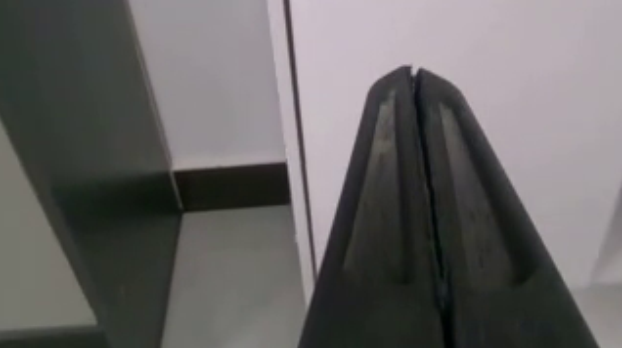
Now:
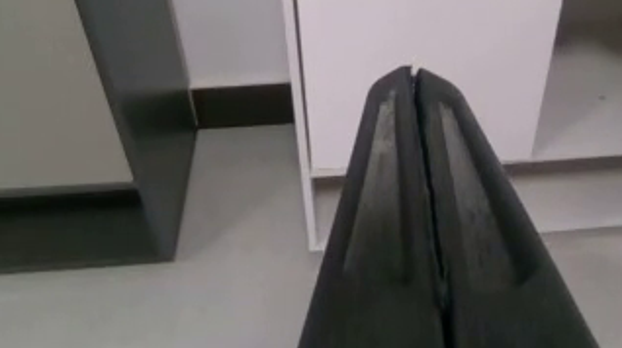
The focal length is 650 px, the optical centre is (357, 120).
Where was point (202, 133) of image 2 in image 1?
[188, 218]
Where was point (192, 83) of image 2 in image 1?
[174, 163]
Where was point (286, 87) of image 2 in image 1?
[285, 167]
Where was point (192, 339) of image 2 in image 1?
out of view
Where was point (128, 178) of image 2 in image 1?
[89, 322]
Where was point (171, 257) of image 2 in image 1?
out of view
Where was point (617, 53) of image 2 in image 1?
out of view
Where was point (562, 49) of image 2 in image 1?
hidden
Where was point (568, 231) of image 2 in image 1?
out of view
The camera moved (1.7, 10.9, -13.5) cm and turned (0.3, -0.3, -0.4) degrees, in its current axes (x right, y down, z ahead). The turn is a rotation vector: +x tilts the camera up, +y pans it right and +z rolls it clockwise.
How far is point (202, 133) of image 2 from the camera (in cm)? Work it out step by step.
Match in image 1: (188, 218)
Lens distortion: small
With the camera's turn undone = (188, 218) rotated by (-0.3, 0.3, 0.4) degrees = (191, 220)
Shift in y = 220 − 133 = 87 px
Pixels from centre = 220 − 120 = 100 px
Depth = (focal length × move down − pixels from centre × move ahead) / shift = (650 × 10.9 − 100 × (-13.5)) / 87 = (7085 − (-1350)) / 87 = 8435 / 87 = 97.0 cm
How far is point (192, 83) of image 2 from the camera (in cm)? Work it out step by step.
Match in image 1: (174, 163)
Lens distortion: small
With the camera's turn undone = (174, 163) rotated by (-0.3, 0.3, 0.4) degrees = (177, 165)
Shift in y = 165 − 83 = 82 px
Pixels from centre = 165 − 120 = 45 px
Depth = (focal length × move down − pixels from centre × move ahead) / shift = (650 × 10.9 − 45 × (-13.5)) / 82 = (7085 − (-607.5)) / 82 = 7692.5 / 82 = 93.8 cm
